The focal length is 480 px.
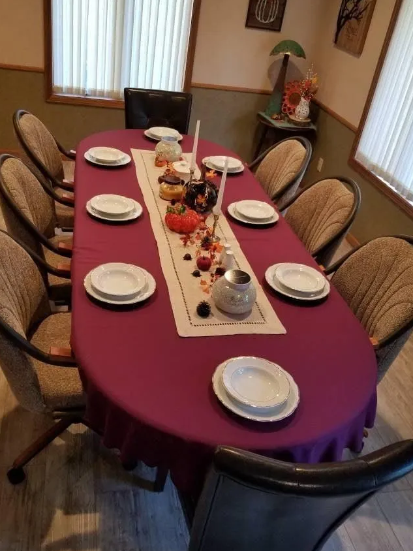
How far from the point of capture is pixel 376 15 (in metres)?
3.42

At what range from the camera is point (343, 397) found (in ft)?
4.26

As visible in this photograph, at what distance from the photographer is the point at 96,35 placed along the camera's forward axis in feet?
12.6

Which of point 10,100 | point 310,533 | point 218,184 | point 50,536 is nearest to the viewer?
point 310,533

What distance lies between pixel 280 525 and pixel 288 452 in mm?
158

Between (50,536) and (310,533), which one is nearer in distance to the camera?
(310,533)

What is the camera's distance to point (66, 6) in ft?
12.2

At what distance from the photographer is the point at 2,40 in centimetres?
373

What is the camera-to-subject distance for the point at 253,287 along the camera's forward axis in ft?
4.99

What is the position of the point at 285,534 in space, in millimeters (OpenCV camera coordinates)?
(187, 612, 1144)

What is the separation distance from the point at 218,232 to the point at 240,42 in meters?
2.74

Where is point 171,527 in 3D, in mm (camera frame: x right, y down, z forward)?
(-122, 884, 1687)

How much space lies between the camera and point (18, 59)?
12.5 ft

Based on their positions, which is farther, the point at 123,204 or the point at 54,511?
the point at 123,204

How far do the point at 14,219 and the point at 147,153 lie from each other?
3.23 feet

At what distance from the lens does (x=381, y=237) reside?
190 centimetres

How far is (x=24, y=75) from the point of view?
153 inches

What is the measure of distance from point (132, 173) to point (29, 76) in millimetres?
2144

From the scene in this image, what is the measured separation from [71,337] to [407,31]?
9.92 feet

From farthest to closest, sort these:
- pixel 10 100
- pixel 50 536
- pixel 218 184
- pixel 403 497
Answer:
pixel 10 100, pixel 218 184, pixel 403 497, pixel 50 536

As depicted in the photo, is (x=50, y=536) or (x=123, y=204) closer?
(x=50, y=536)

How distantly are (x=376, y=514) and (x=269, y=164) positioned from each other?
1936 mm

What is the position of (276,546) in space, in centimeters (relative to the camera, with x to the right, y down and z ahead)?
(17, 66, 119)
